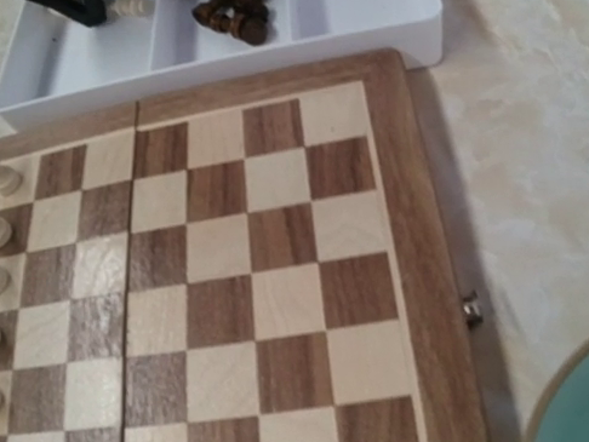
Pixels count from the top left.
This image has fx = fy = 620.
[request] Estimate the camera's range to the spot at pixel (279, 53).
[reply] approx. 0.315m
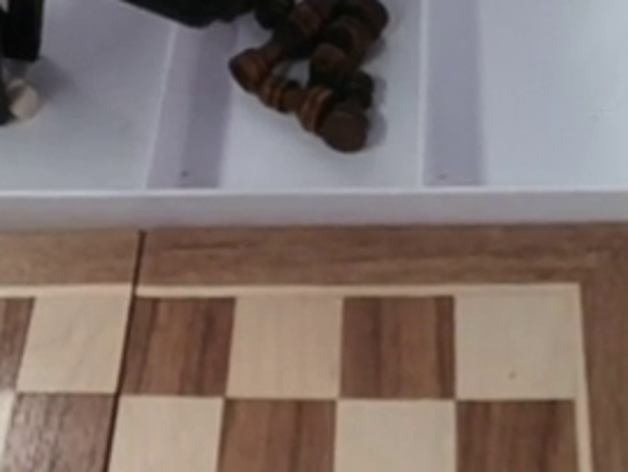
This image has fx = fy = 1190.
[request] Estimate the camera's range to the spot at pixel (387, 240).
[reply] approx. 0.331m
